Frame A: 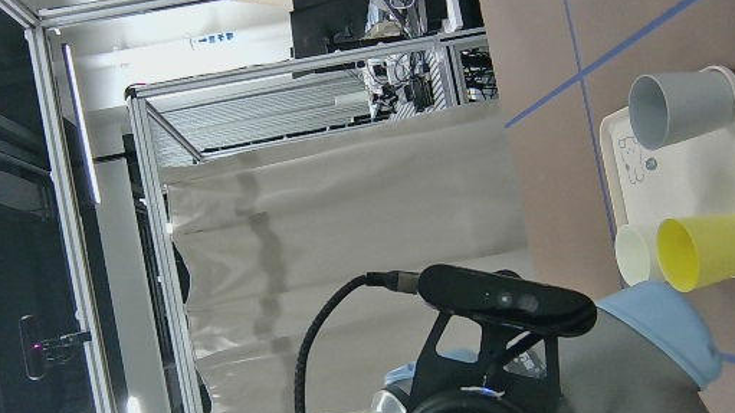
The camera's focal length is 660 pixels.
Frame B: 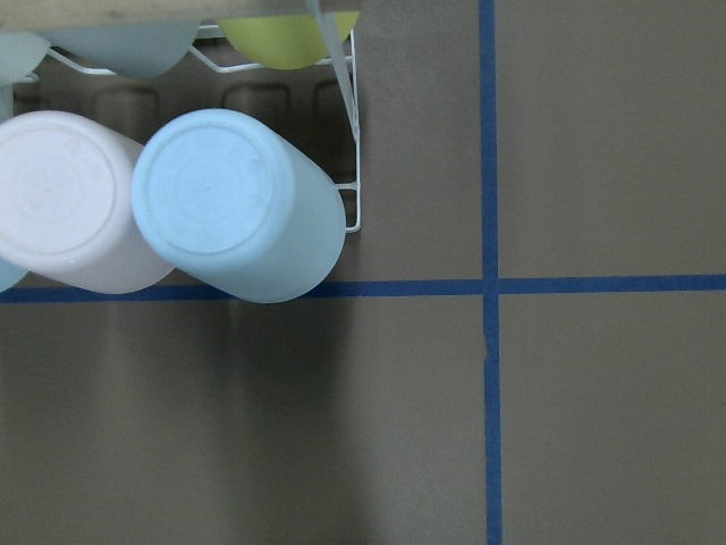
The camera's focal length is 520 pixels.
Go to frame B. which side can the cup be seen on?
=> left
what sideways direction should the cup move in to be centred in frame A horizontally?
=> left
